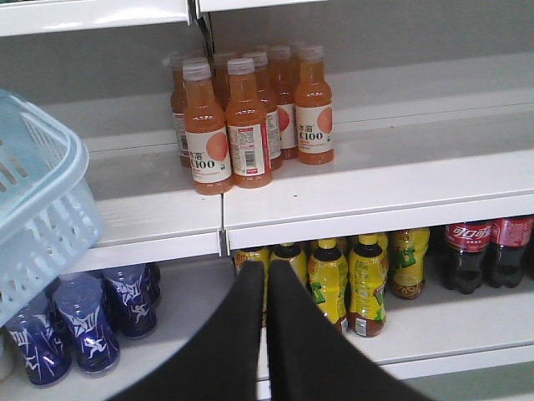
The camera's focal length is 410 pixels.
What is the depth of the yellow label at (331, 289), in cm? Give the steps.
Physical size ≈ 5.5 cm
Edges: (312, 289), (345, 289)
Size in the image = 345 − 312 = 33 px
Distance = focal length × physical size / size in the image = 410 × 5.5 / 33 = 68.3 cm
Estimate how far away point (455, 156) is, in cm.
71.1
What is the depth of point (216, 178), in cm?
64.8
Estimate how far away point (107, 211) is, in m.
0.633
